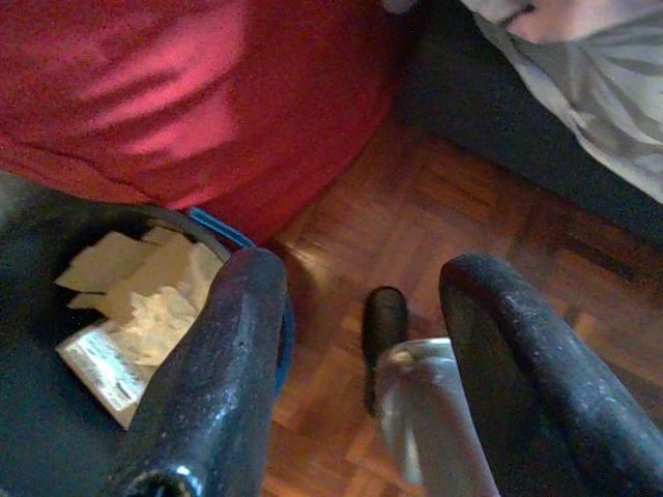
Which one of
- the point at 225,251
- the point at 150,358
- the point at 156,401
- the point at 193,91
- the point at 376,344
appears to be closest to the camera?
the point at 156,401

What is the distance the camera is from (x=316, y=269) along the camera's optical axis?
2.155 feet

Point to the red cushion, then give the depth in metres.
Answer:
(185, 94), 0.255 metres

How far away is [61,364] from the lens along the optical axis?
18.85 inches

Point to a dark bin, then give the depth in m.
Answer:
(223, 229), 0.413 m

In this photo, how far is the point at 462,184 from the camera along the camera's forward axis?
0.656 meters

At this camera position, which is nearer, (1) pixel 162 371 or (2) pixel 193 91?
(1) pixel 162 371

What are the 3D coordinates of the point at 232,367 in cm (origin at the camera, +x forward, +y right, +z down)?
(6.0, -1.4, 1.7)

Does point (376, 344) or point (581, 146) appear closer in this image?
point (581, 146)

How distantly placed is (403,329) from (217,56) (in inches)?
18.48

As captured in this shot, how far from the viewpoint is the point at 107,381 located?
481mm

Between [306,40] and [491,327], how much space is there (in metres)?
0.303

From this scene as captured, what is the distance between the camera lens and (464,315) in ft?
0.290

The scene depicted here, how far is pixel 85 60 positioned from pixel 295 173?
27.8cm

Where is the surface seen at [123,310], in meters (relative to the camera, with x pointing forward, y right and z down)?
(0.500, -0.249, 0.076)

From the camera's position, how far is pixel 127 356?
19.45 inches

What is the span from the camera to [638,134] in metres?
0.391

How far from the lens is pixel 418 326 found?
64.3 cm

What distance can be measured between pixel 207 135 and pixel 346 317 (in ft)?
1.364
